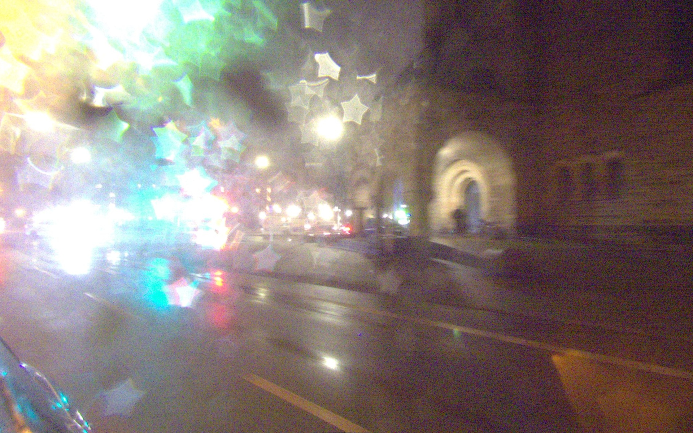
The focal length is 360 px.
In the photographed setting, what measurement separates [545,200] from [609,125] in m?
3.93

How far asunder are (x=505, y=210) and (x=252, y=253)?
39.3 feet

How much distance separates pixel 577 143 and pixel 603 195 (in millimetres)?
2458

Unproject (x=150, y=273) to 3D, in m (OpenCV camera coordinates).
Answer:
(-5.68, 1.69, 10.72)

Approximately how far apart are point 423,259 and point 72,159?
7260cm

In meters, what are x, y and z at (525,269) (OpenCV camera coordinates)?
(4.29, 1.22, 8.39)

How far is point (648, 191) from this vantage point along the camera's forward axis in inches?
520

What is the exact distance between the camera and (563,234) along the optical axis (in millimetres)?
16111

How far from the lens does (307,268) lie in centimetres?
1088

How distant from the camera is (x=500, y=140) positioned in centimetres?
1624

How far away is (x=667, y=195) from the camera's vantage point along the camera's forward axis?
12.7m

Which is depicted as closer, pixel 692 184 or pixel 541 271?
pixel 541 271

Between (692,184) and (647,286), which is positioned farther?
(692,184)

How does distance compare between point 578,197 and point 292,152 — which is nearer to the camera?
point 578,197

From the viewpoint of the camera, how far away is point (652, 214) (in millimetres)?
13095

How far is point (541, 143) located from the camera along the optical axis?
16.9 metres

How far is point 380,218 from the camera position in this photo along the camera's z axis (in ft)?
57.7

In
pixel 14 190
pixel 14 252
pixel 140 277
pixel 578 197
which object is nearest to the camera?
pixel 140 277

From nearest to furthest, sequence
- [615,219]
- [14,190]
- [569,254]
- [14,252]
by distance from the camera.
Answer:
[569,254] → [615,219] → [14,252] → [14,190]

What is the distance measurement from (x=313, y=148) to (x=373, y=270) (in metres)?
55.9

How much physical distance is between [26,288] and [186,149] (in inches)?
577

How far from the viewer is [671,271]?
28.3 feet

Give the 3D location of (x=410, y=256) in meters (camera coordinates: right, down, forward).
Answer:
(2.50, 1.46, 12.95)
